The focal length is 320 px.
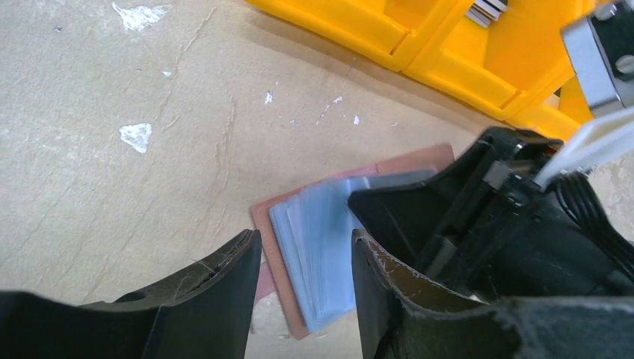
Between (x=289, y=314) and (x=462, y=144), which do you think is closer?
(x=289, y=314)

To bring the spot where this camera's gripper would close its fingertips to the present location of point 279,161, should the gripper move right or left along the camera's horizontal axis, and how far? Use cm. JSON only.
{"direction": "left", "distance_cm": 2.2}

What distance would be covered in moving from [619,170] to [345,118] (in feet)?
1.407

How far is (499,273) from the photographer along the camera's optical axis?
13.5 centimetres

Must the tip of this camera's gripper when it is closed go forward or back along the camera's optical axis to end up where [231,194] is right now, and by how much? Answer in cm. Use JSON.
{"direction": "forward", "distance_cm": 6.3}

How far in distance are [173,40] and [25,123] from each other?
90mm

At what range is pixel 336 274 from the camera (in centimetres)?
24.3

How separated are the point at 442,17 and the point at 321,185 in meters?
0.137

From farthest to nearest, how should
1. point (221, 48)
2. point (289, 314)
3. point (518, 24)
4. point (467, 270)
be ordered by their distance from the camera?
point (518, 24)
point (289, 314)
point (221, 48)
point (467, 270)

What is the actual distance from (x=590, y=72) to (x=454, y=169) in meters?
0.061

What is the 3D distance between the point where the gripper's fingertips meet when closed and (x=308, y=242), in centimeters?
8.6

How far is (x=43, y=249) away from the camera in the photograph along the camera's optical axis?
0.555ft

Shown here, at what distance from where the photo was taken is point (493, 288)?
5.44 inches

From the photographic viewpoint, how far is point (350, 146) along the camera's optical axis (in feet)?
0.818

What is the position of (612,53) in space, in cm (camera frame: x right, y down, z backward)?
(10.1, -4.5, -11.0)

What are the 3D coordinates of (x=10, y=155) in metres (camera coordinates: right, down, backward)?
(-0.159, -0.014, -0.163)

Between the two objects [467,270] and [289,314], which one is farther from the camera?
[289,314]

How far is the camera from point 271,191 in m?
0.223

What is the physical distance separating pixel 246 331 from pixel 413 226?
0.110 metres

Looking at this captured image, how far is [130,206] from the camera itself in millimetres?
186

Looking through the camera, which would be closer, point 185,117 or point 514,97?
point 185,117

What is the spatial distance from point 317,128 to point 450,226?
4.83 inches

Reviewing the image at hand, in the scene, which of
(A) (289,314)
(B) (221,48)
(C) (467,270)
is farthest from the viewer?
(A) (289,314)

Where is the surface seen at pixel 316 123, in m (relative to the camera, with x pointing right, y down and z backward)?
(-0.004, -0.044, -0.237)

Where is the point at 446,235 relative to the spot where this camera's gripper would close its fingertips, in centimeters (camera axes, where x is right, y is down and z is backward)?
(6.6, 0.0, -0.3)

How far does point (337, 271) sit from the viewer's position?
243mm

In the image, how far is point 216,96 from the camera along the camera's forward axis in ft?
0.675
